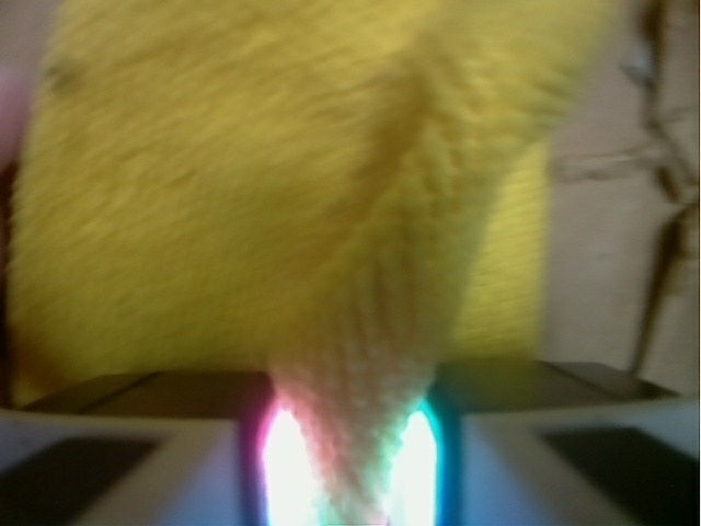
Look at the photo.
The distance between the lens and the spot at pixel column 634, row 106 is 0.082m.
The distance between the lens and the spot at pixel column 658, row 121 is 0.081m.
The distance between the lens and the spot at pixel column 618, row 140 is 0.083m.
The distance between the lens and the spot at pixel column 574, row 178 is 0.084m.
